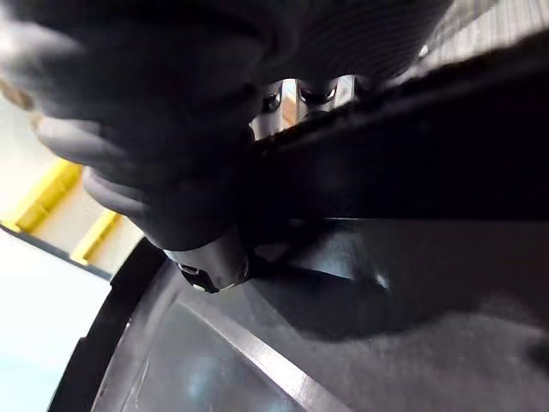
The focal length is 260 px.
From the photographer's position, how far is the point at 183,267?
8.7 centimetres

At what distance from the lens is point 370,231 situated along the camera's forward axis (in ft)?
0.304

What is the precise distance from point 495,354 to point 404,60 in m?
0.080

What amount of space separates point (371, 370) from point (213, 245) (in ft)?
0.189

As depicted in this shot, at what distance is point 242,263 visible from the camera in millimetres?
99

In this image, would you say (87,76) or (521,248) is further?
(521,248)

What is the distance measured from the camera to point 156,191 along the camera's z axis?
6.2 cm

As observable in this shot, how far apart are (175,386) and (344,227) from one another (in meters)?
0.111

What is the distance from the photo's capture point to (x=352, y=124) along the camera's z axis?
0.079 m

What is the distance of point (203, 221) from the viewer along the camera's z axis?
7.1 cm

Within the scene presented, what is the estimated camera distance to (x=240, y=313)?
116mm

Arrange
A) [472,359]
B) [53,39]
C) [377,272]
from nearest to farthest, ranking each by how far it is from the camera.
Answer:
[53,39] → [472,359] → [377,272]

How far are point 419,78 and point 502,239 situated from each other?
48 mm

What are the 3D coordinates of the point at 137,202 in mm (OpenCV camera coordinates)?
(-32, -3, 63)

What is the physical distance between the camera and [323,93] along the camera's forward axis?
115 millimetres

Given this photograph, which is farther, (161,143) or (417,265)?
(417,265)

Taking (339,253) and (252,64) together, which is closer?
(252,64)

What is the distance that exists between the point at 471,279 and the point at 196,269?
0.264ft

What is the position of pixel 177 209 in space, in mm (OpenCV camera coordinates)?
(-23, -1, 66)

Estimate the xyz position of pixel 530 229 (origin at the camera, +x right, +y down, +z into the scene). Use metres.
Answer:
(0.065, 0.004, 0.063)

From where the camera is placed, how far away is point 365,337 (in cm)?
7.7

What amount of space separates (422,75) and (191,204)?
2.81 inches

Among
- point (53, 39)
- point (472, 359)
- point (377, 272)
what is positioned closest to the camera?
point (53, 39)
